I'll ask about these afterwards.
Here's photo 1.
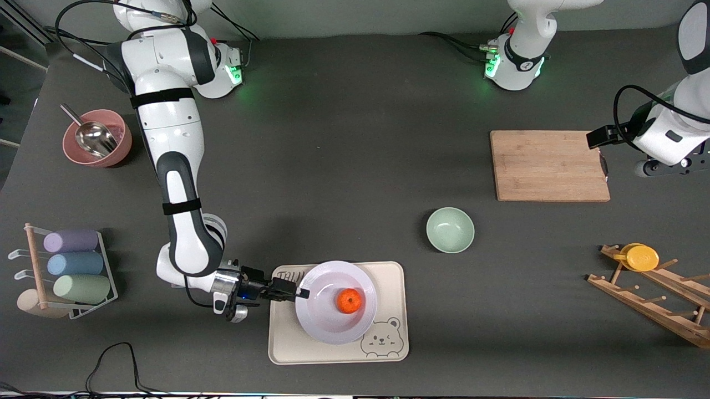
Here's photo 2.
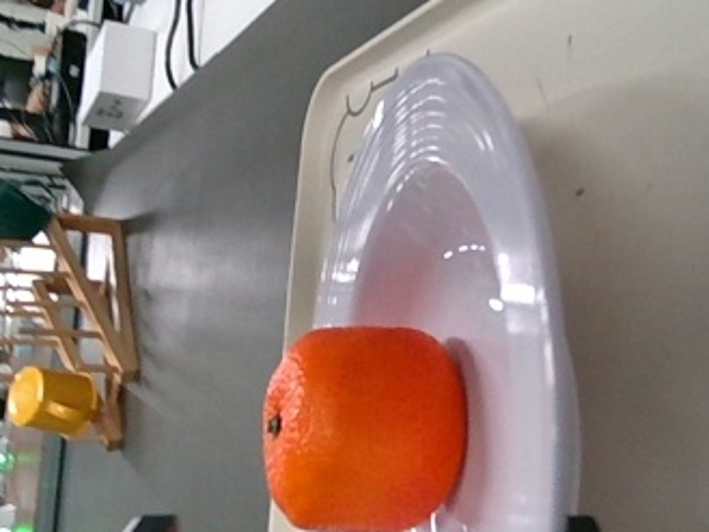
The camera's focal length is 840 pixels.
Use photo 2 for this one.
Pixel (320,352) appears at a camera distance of 24.5 centimetres.
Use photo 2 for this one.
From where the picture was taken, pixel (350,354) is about 24.3 centimetres away.
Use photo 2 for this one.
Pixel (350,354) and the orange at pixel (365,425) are 2.1 centimetres apart.
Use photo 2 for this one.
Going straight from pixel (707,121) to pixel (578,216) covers 5.1 centimetres.
